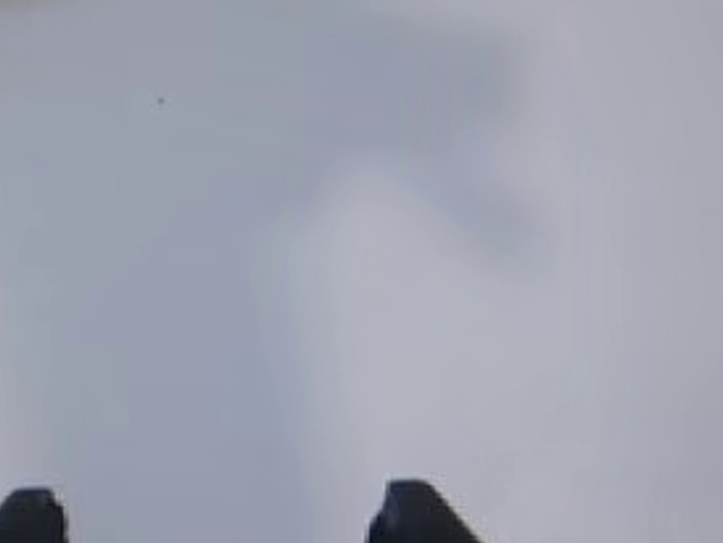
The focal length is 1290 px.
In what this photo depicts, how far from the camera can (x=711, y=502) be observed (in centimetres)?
30.5

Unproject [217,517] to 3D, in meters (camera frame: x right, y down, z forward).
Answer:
(-0.034, 0.059, 0.307)

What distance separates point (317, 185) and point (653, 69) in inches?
3.09

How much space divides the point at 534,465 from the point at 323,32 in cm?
11.1

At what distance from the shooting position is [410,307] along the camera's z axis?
11.89 inches

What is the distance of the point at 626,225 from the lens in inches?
11.80

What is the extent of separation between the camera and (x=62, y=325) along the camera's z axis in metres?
0.303

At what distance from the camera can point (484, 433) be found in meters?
0.304

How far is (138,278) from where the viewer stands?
30.2 cm

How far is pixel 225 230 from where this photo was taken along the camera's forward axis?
30.1cm

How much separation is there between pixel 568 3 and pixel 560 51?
1.1 cm

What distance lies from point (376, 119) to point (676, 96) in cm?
6.6

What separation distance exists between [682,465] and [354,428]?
7.4cm

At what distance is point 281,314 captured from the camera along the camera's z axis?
0.302 metres

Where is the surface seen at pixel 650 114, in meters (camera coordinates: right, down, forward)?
(0.064, -0.035, 0.298)

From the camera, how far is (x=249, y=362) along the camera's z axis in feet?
0.995

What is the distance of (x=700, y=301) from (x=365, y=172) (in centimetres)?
8.0

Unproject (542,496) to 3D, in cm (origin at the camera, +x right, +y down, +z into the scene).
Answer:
(4.1, 5.2, 30.5)
